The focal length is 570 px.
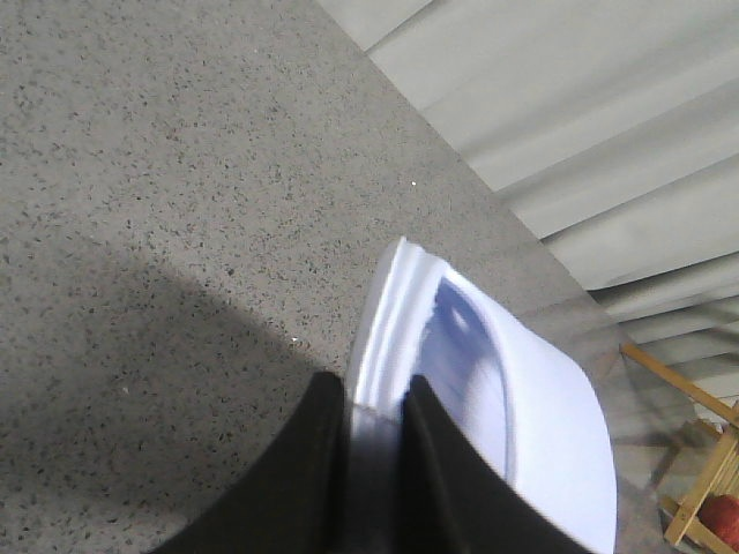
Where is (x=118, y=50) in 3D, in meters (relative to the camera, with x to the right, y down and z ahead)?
(-0.135, -0.109, 0.308)

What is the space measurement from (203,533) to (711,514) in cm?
96.1

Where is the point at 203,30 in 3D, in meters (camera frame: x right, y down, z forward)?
(-0.107, -0.144, 0.370)

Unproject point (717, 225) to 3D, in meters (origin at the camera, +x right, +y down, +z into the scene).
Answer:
(0.460, -0.038, 0.761)

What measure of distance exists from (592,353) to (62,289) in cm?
73.9

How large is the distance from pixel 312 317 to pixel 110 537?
0.548 feet

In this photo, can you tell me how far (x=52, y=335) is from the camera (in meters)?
0.234

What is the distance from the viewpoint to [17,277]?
0.230 metres

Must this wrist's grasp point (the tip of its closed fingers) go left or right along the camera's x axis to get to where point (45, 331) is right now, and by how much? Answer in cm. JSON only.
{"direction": "left", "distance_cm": 13.1}

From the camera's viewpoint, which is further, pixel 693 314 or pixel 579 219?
pixel 693 314

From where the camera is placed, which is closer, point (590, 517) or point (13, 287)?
point (590, 517)

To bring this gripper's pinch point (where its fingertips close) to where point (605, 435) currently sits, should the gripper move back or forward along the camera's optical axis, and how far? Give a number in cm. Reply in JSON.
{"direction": "forward", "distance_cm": 5.3}

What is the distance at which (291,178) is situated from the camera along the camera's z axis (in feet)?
1.288

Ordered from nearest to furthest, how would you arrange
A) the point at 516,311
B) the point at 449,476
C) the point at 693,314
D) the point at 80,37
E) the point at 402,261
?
the point at 449,476
the point at 402,261
the point at 80,37
the point at 516,311
the point at 693,314

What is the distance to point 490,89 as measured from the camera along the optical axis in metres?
0.608

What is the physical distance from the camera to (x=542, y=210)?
742mm

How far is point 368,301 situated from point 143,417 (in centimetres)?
18.3

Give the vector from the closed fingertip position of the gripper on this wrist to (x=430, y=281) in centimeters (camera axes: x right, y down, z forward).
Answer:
(1.3, -2.7, 0.1)

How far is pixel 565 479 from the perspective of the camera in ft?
0.478

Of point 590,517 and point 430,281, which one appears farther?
point 590,517

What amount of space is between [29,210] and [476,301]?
197 mm

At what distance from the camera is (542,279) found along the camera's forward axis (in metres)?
0.749

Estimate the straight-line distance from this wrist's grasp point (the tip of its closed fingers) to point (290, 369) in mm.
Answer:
224

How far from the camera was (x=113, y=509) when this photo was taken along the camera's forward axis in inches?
9.08

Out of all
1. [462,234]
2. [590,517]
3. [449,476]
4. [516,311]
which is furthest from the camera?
[516,311]

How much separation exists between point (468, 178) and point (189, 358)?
0.447 metres

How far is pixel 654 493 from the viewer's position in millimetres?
827
